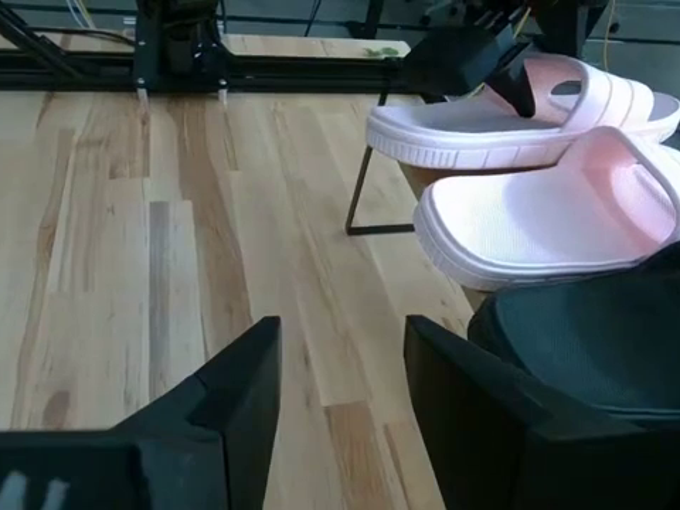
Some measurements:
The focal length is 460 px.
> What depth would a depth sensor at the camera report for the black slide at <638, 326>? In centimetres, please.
Around 23.9 centimetres
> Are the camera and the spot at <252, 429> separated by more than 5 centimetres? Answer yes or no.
Yes
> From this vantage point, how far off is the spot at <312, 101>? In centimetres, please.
Around 66.0 centimetres
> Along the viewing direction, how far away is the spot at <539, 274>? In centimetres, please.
Around 25.4 centimetres
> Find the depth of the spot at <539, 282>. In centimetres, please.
Around 25.3 centimetres
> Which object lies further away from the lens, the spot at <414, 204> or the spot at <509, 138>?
The spot at <414, 204>
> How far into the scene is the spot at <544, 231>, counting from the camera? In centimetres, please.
Around 27.9 centimetres
